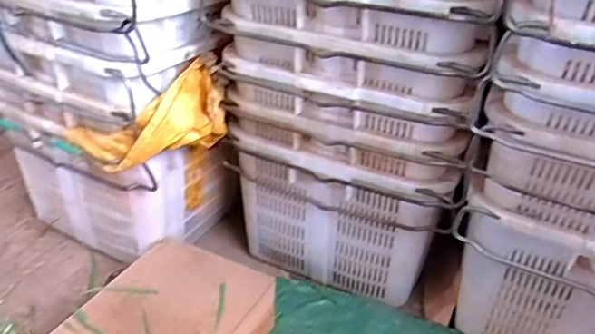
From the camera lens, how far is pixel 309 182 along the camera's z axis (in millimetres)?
1059

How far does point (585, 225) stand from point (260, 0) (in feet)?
2.167

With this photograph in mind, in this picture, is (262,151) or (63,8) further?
(262,151)

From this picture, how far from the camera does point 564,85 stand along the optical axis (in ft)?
2.291

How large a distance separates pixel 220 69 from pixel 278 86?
0.135 metres

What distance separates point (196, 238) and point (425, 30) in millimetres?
775

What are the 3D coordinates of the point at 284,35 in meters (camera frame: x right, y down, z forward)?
(-0.023, -0.230, 0.902)

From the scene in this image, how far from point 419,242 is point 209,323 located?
1.484 feet

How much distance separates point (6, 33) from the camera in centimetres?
98.5

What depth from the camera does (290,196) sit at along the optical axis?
1.107 metres

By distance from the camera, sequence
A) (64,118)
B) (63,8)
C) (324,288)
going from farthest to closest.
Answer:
(324,288)
(64,118)
(63,8)

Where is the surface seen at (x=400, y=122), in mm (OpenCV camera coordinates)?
(181, -79, 904)

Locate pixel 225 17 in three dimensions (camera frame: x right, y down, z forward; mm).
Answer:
(-134, -278, 957)

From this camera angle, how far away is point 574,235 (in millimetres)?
823

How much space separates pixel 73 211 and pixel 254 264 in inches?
17.97

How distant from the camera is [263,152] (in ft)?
3.486

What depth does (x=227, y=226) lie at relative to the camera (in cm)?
134.4

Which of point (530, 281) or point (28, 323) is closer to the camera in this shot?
point (530, 281)

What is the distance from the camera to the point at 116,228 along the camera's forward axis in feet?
3.834

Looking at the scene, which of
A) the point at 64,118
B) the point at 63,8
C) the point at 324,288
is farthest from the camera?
the point at 324,288

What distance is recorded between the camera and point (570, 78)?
73.4cm

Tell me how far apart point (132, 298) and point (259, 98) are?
0.450 metres

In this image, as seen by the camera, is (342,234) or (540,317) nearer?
(540,317)
